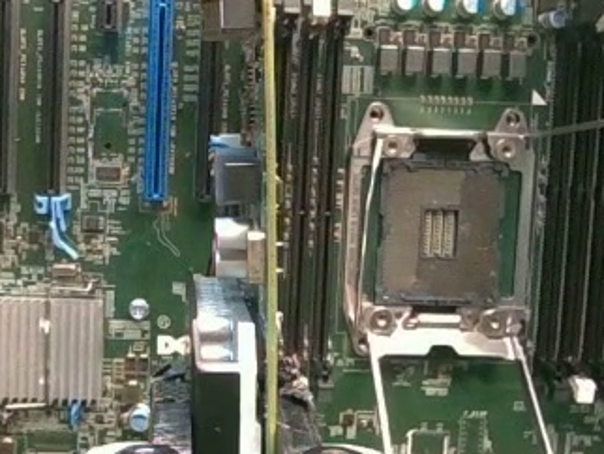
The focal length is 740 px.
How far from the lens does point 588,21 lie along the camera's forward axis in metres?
0.31

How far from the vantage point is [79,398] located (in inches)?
11.59

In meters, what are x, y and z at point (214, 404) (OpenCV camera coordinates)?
(-0.015, 0.029, 0.124)

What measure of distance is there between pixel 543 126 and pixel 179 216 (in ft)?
0.50

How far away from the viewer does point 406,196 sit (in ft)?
1.01

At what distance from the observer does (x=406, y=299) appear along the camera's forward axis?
313mm

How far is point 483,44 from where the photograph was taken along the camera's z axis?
30.6 cm

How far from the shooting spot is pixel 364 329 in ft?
1.01

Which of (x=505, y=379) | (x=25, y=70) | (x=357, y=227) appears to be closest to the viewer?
(x=25, y=70)

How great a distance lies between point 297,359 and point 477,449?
0.09 m

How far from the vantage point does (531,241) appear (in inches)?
12.65

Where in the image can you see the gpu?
(267, 186)

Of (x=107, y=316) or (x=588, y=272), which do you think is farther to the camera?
(x=588, y=272)

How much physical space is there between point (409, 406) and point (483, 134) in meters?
0.12

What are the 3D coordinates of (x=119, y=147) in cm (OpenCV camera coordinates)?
(-7.3, -3.2, 28.8)

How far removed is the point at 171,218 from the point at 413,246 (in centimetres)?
9.9

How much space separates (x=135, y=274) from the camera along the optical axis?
0.30 m

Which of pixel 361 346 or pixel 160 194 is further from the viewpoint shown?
pixel 361 346
